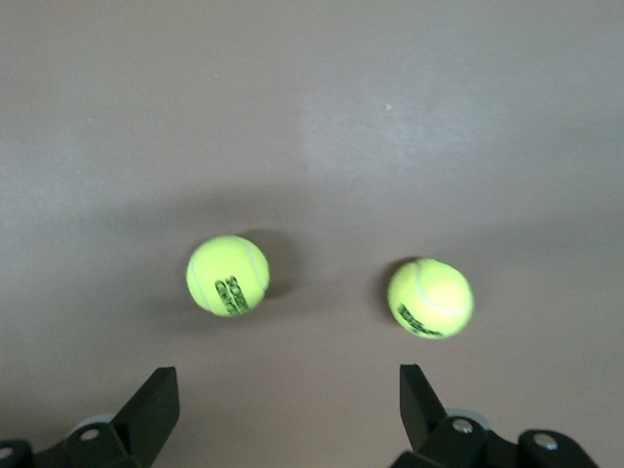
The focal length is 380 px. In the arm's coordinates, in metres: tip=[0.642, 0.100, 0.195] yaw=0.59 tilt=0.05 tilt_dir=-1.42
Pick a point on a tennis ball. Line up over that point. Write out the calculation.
Tennis ball: pixel (228, 268)
Going straight down, the gripper lands at: (304, 267)
Offset right in the image ≈ -0.057 m
Offset up in the image ≈ 0.014 m
Image right, in the arm's axes = (cos(yaw), sin(yaw)) = (cos(0.59), sin(0.59)) = (0.831, 0.556)
Image up, in the arm's axes = (-sin(yaw), cos(yaw)) = (-0.556, 0.831)
Move = offset right × image right + offset up × image up = -0.057 × (0.831, 0.556) + 0.014 × (-0.556, 0.831) = (-0.055, -0.020) m
Goal = tip + move = (0.642, 0.100) + (-0.055, -0.020) = (0.587, 0.080) m
Length of the move = √((-0.055)² + (-0.020)²) = 0.059 m
Lined up before moving (within 0.02 m)? 0.059 ≥ 0.02, so no
